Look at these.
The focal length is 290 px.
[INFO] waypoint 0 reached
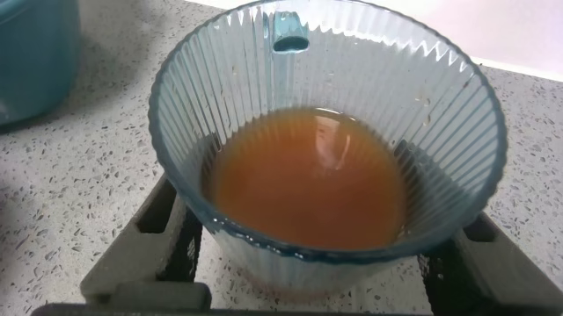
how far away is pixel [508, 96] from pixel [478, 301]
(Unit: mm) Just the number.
226
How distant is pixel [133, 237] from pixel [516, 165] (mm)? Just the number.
227
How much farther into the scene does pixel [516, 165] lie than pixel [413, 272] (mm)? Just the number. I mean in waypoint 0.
40
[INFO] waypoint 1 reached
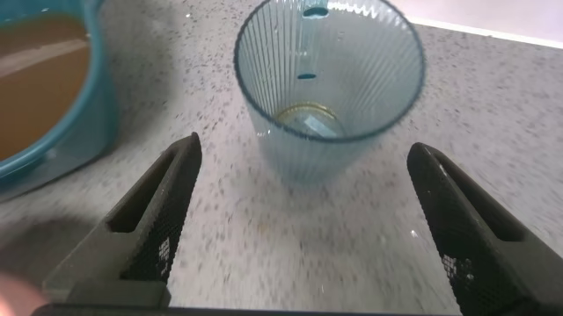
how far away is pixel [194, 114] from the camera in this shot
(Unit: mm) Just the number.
235
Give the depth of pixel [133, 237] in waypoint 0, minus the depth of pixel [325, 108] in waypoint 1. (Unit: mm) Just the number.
-157
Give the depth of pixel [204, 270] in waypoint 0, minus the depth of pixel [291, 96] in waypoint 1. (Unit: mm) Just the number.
-74
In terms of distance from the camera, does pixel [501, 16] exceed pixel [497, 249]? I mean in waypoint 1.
yep
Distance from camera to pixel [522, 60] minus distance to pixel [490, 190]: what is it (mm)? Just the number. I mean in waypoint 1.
39
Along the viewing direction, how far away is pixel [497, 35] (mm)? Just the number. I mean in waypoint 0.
230
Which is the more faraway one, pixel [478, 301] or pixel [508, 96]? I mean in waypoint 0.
pixel [508, 96]
